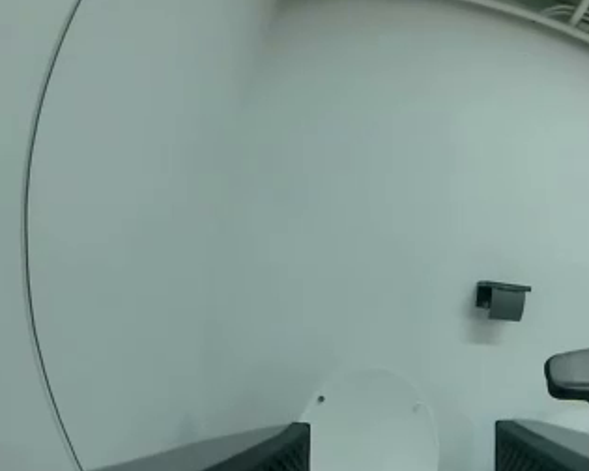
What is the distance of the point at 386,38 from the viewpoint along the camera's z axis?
3.953 feet

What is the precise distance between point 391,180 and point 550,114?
2.769 feet

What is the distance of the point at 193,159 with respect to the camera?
3.431ft

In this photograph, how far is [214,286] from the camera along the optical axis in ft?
3.86

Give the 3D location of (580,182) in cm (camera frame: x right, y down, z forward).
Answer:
(118.6, -30.7, 81.6)

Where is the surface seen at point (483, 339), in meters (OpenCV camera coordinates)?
(0.680, 0.381, 0.833)

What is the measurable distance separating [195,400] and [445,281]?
1082mm

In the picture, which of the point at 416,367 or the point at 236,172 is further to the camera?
the point at 236,172

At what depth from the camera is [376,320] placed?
3.179 ft

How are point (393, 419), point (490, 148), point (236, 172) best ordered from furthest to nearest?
point (236, 172) > point (490, 148) > point (393, 419)

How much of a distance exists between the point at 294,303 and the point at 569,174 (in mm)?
1299

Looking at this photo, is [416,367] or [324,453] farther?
[416,367]

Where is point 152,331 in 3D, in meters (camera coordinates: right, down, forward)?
(-0.452, 0.274, 0.876)

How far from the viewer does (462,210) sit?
952mm

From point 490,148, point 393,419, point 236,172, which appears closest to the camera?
point 393,419

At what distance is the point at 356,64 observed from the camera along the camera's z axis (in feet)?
3.97

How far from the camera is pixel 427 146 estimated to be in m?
1.04

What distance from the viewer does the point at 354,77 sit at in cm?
119.6

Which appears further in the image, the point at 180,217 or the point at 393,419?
the point at 180,217

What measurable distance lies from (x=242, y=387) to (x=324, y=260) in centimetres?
60.1

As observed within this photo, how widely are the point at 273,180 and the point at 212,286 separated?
1.582 ft

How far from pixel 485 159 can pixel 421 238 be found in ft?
1.44

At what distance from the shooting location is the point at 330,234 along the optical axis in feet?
3.55
